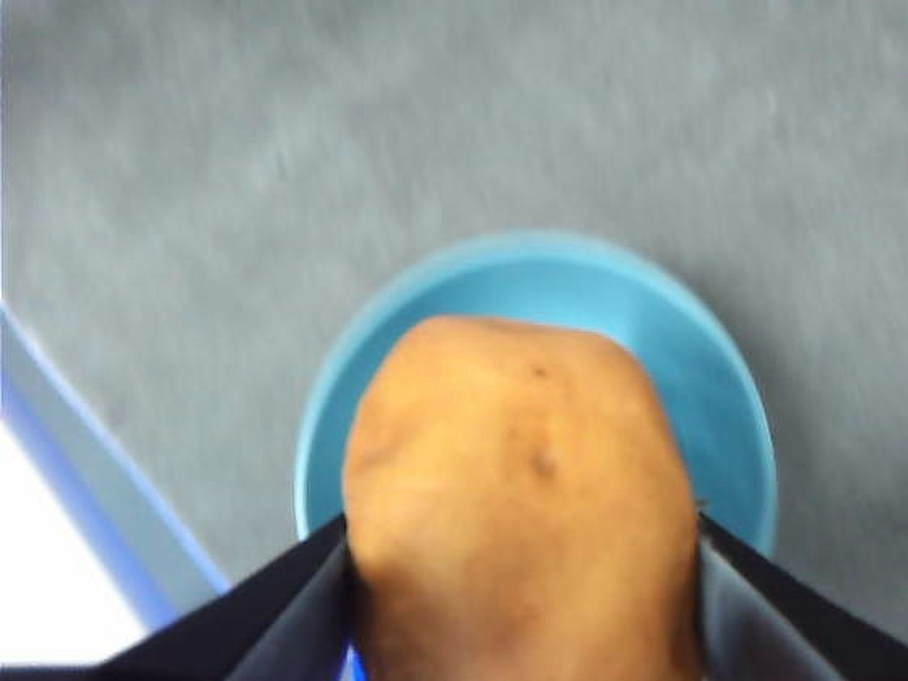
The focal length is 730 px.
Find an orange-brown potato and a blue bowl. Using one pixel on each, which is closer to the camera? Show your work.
Orange-brown potato: pixel (517, 496), depth ≈ 10.2 cm
Blue bowl: pixel (540, 277), depth ≈ 20.7 cm
Compare the depths: 10.2 < 20.7
Answer: orange-brown potato
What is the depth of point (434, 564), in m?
0.098
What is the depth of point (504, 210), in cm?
26.1
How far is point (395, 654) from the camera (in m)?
0.100
